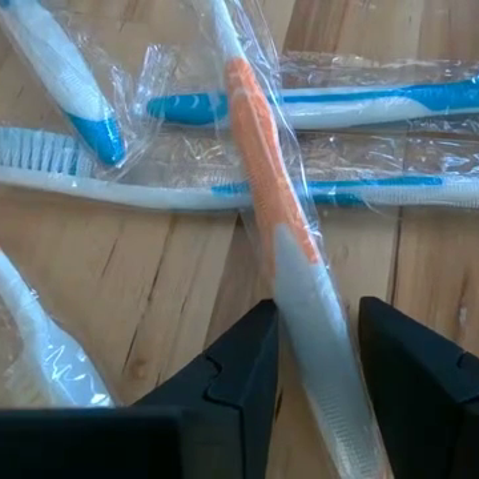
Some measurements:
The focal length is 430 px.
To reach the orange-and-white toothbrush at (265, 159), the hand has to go left.
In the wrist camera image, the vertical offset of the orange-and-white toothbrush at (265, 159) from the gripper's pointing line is 3.7 centimetres up.
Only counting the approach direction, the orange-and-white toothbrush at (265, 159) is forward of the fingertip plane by 1.2 centimetres.
